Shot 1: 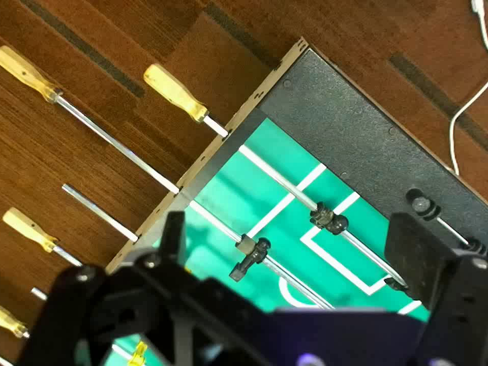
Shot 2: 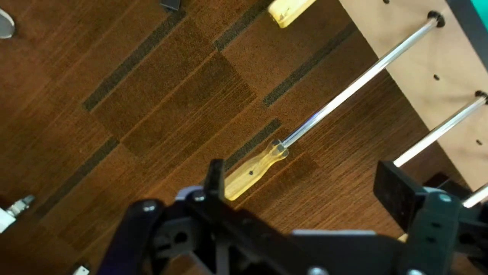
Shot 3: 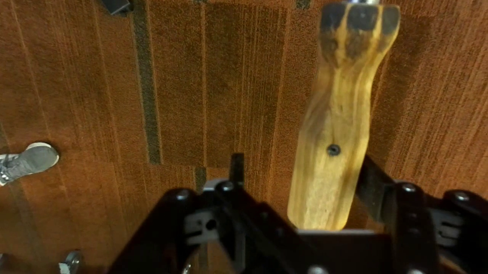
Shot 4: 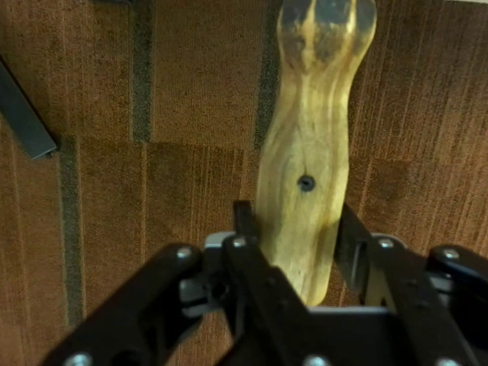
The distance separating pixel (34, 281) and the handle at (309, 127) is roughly 1.19 metres.
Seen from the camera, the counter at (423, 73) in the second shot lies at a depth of 0.54 metres.
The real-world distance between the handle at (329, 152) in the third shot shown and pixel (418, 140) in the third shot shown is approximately 1.14 metres.
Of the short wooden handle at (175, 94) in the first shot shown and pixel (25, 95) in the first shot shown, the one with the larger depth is pixel (25, 95) in the first shot shown.
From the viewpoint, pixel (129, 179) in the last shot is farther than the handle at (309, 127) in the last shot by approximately 0.87 metres.
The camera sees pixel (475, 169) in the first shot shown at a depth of 1.48 metres.
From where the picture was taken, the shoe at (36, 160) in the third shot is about 1.10 metres away.
